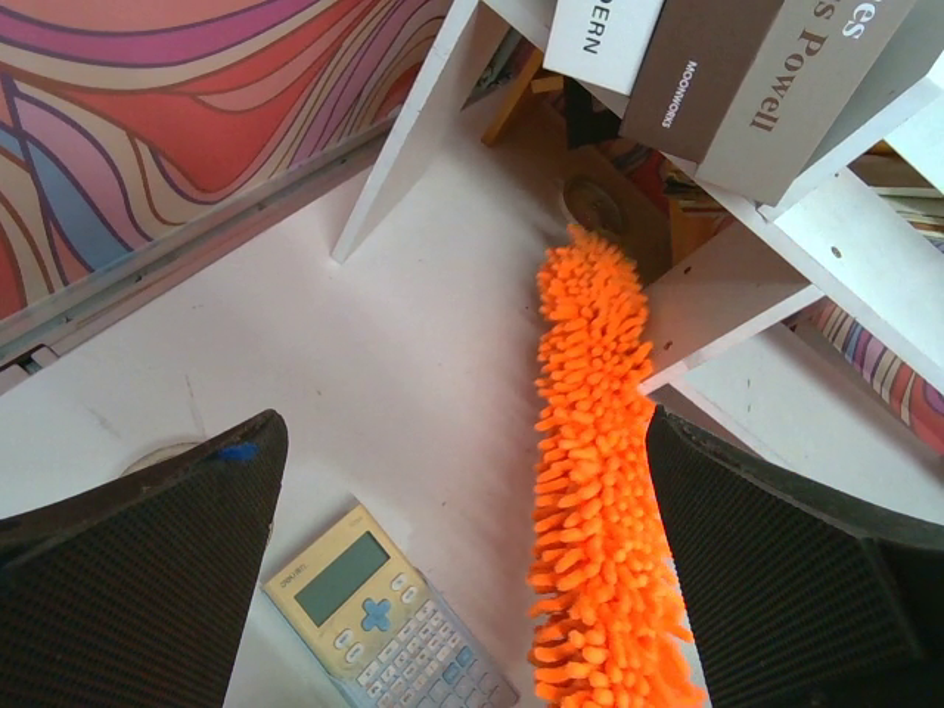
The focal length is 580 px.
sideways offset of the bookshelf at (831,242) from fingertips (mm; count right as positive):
+212
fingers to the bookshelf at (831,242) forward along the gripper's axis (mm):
182
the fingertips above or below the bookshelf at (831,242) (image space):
below
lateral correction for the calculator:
left
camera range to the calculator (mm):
345
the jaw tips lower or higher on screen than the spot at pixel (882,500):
higher
